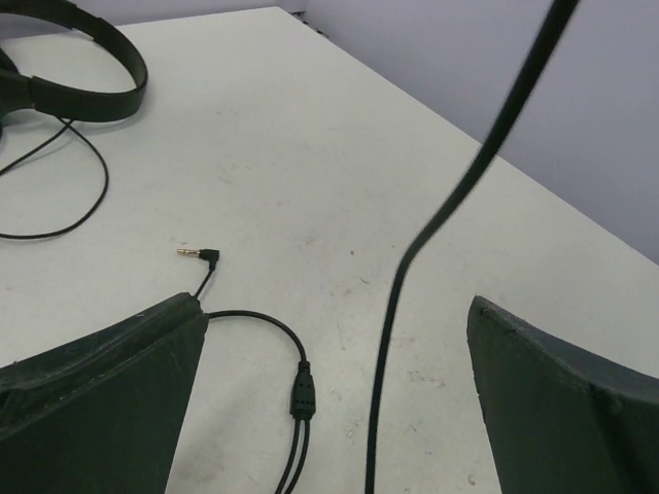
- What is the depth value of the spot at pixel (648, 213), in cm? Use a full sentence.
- The spot at pixel (648, 213) is at a depth of 55.7 centimetres.
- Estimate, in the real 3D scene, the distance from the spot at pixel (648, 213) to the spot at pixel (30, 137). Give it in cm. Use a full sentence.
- A string stretched from the spot at pixel (648, 213) to the spot at pixel (30, 137) would measure 67.5 centimetres.
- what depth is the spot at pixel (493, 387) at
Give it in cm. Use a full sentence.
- Looking through the camera, the spot at pixel (493, 387) is about 11.6 centimetres away.
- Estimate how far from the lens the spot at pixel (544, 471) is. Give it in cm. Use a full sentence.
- The z-distance from the camera to the spot at pixel (544, 471) is 8.6 centimetres.
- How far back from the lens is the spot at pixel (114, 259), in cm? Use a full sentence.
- The spot at pixel (114, 259) is at a depth of 29.6 centimetres.
